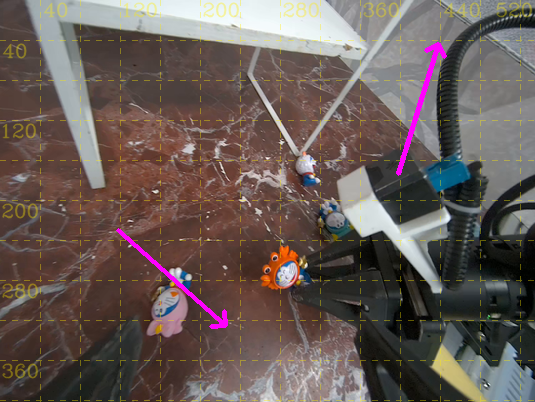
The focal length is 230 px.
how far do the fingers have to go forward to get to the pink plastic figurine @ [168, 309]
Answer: 6.7 centimeters
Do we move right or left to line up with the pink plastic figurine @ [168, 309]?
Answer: left
